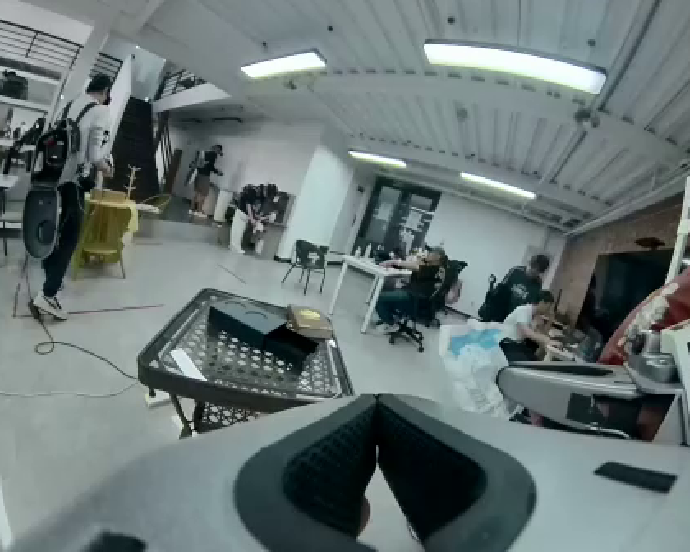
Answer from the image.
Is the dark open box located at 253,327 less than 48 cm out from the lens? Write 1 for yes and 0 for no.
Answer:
0
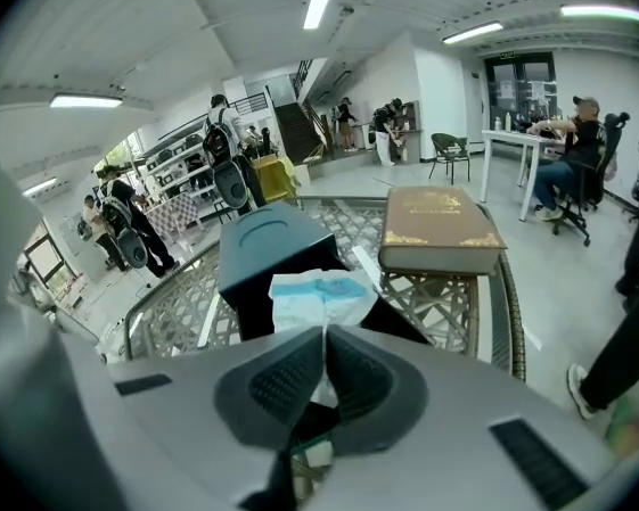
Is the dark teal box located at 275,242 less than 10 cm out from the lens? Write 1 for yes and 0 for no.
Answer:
0
